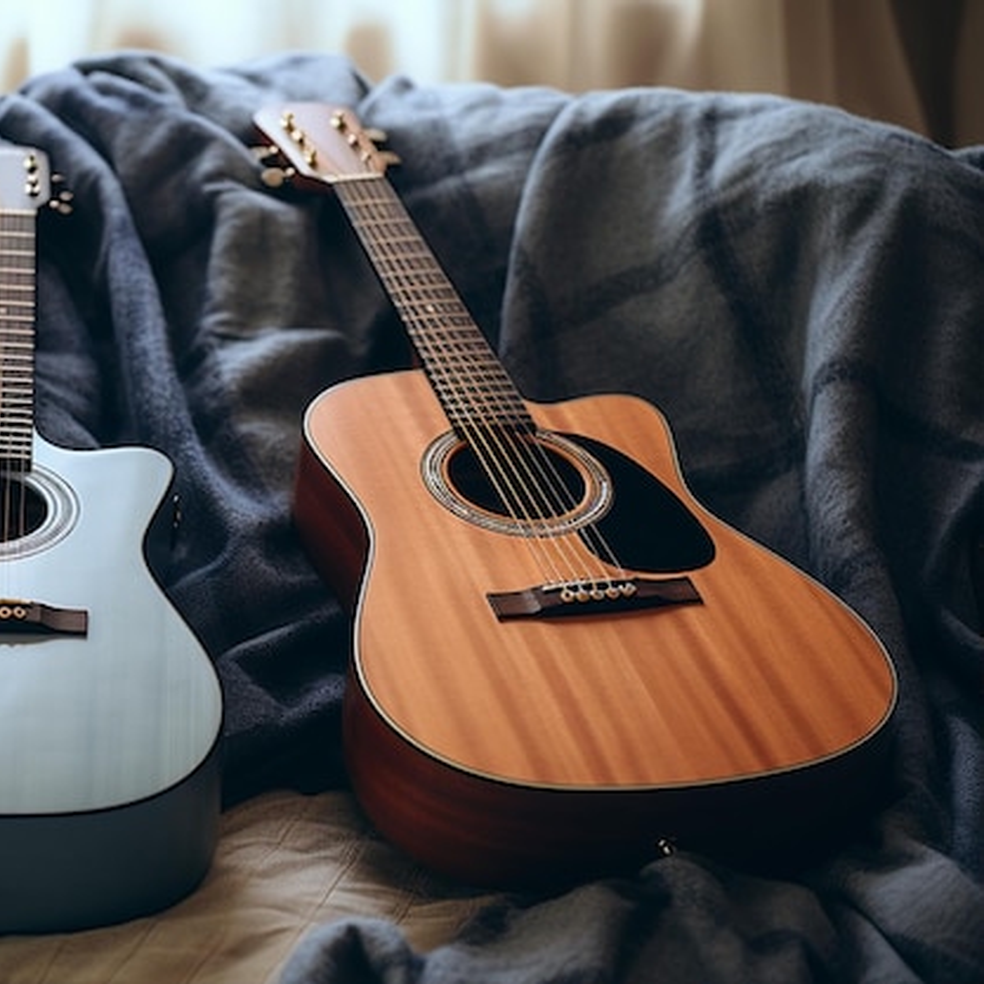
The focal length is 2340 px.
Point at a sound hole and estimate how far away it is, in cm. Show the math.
Position in the image: (520, 484)
Edges: (423, 473), (609, 494)
Size in pixels = √((609 − 423)² + (494 − 473)²) = 187 px
True size ≈ 13.5 cm
Distance from the camera = focal length × true size / size in pixels = 2340 × 13.5 / 187 = 168.9 cm
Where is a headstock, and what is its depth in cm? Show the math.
Position in the image: (319, 145)
Edges: (256, 126), (397, 159)
Size in pixels = √((397 − 256)² + (159 − 126)²) = 145 px
True size ≈ 12.4 cm
Distance from the camera = focal length × true size / size in pixels = 2340 × 12.4 / 145 = 200.1 cm
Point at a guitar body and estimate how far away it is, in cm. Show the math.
Position in the image: (574, 678)
Edges: (296, 508), (862, 801)
Size in pixels = √((862 − 296)² + (801 − 508)²) = 637 px
True size ≈ 41.2 cm
Distance from the camera = focal length × true size / size in pixels = 2340 × 41.2 / 637 = 151.3 cm
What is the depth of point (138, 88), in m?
2.057
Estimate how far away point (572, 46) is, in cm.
244.7
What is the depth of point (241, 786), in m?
1.603
